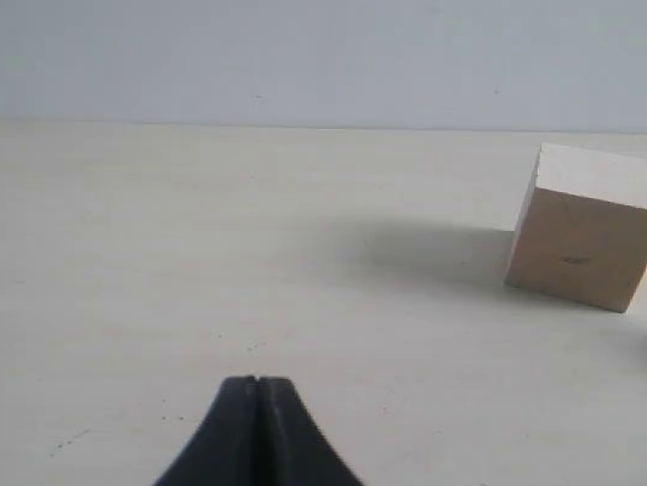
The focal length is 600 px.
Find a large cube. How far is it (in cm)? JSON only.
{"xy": [579, 226], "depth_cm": 39.3}
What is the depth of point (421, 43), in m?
0.605
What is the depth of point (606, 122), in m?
0.652
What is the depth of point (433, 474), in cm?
30.9
